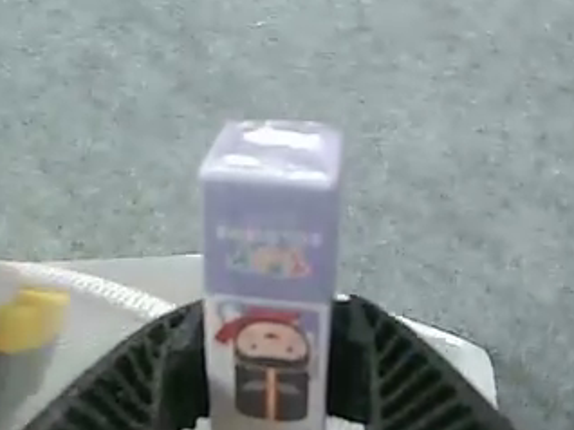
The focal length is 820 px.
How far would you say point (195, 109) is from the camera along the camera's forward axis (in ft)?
1.296

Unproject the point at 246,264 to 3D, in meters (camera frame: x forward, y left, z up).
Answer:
(0.114, 0.006, -0.007)

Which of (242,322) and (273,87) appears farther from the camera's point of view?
(273,87)

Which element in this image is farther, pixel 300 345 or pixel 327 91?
pixel 327 91

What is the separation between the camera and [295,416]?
0.128 m

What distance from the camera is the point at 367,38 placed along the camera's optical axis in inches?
15.68

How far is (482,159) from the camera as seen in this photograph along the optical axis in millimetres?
366

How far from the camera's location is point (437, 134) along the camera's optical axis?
373mm

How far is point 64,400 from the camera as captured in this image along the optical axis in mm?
107

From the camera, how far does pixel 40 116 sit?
15.93 inches

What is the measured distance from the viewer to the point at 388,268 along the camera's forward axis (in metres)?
0.351

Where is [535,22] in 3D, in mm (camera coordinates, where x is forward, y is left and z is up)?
(390, -119, 92)

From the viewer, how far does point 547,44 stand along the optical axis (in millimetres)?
384

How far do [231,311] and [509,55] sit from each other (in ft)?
0.994

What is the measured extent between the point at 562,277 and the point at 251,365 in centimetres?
24.9

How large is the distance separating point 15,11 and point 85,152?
97mm

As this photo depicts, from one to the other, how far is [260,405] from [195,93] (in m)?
0.289

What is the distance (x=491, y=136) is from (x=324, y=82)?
0.084 meters

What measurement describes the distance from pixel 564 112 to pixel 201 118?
0.169m

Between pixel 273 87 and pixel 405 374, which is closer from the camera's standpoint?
pixel 405 374

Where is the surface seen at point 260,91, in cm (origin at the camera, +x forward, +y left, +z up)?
(39.4, 1.3, 5.9)
